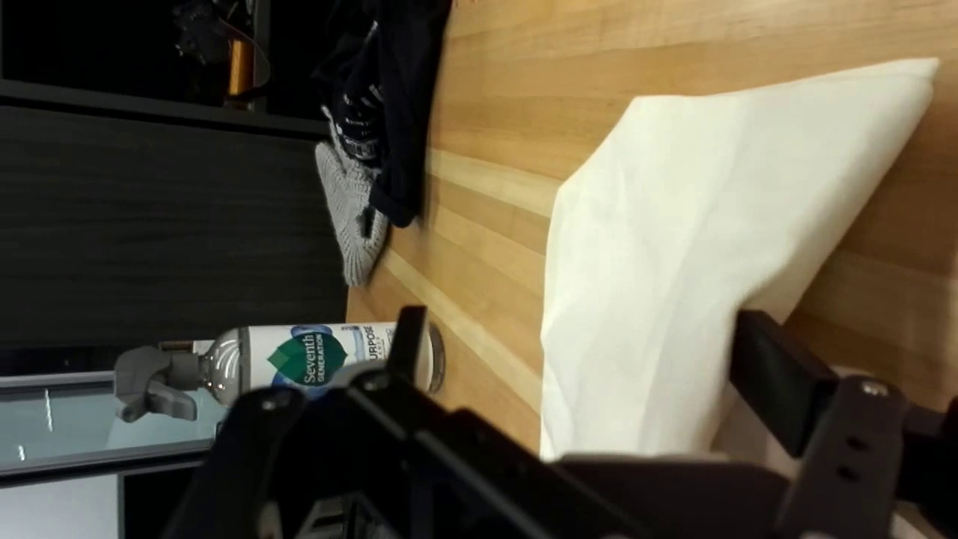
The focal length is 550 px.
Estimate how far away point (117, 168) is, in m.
0.880
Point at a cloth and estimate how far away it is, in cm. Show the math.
Position in the image: (361, 225)
Edge pixels: (340, 144), (371, 271)
Size in pixels = √((371 − 340)² + (271 − 144)²) = 131 px
Physical size ≈ 16.3 cm
Distance = focal length × physical size ÷ size in pixels = 550 × 16.3 ÷ 131 = 68.4 cm
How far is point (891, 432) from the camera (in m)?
0.094
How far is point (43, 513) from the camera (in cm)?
275.1
